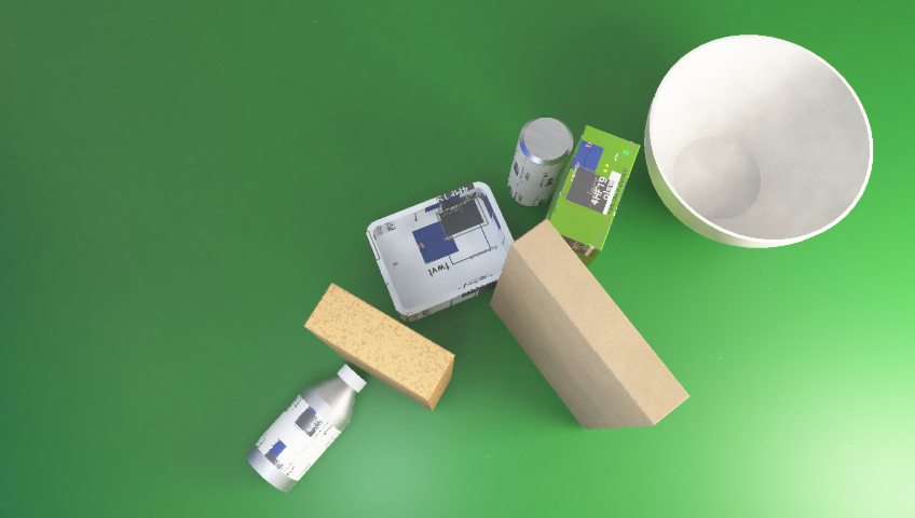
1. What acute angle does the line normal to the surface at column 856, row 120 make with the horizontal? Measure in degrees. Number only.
4
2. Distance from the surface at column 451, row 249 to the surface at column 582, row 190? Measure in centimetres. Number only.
22
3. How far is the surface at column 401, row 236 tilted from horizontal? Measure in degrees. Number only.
0
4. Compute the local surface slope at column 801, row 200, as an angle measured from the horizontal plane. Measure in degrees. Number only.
57
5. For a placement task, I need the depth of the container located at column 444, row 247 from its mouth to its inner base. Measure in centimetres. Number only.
3
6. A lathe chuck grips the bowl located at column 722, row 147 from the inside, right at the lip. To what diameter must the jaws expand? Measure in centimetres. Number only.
22
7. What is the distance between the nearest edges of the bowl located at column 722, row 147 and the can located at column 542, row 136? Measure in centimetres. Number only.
8
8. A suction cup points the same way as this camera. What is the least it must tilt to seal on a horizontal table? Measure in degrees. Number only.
14
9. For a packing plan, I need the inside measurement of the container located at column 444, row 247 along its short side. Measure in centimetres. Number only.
10
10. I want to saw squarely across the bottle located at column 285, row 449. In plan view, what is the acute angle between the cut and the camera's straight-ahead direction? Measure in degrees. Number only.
49
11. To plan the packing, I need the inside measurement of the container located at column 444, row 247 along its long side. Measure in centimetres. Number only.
13
